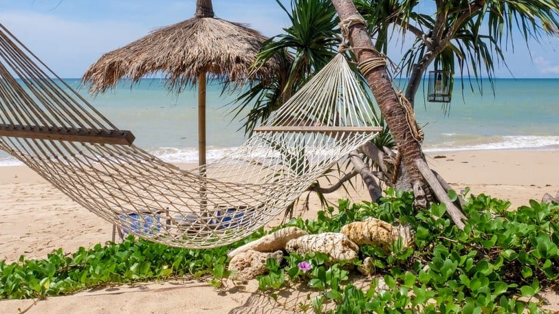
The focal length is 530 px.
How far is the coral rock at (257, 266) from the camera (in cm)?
211.5
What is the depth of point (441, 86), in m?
3.100
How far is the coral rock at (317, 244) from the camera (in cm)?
204.5
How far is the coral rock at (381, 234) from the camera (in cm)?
199.9
